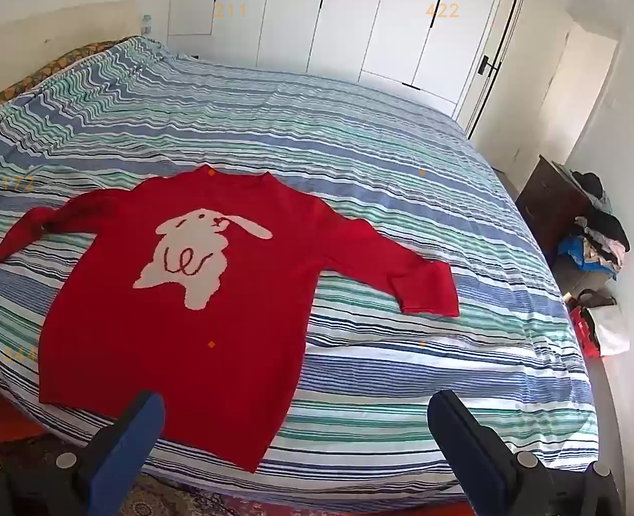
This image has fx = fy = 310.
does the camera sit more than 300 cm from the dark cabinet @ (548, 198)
no

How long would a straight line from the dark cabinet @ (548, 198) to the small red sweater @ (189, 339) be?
205.7 cm

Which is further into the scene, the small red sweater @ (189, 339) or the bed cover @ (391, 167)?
the bed cover

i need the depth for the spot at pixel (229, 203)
54.4 cm

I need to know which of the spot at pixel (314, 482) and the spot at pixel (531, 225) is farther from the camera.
the spot at pixel (531, 225)

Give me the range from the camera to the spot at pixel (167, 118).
81.0 cm

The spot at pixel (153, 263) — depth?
40.4 cm

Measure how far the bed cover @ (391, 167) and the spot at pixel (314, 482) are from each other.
73.5 cm

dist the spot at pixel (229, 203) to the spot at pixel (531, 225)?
193.0 cm

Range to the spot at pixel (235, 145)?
72.0 cm

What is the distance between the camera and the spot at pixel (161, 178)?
56.6 cm

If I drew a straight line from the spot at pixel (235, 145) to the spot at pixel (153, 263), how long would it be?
42.8 cm

